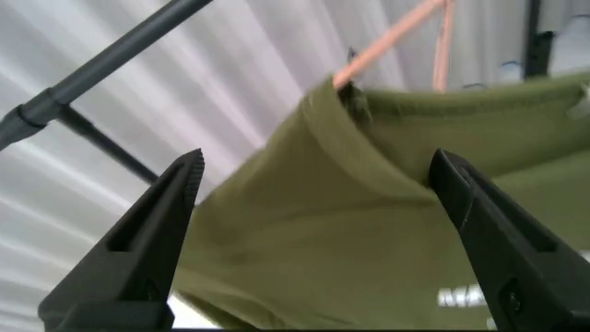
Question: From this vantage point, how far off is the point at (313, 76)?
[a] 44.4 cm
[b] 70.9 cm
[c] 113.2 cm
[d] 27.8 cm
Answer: [c] 113.2 cm

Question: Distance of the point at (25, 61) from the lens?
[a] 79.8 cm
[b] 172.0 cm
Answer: [a] 79.8 cm

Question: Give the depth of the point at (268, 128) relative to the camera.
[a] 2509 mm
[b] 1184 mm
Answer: [b] 1184 mm

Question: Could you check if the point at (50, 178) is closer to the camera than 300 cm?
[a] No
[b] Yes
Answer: [b] Yes

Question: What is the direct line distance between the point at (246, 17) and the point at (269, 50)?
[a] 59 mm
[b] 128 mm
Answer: [b] 128 mm

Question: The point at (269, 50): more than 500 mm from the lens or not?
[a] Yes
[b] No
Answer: [a] Yes

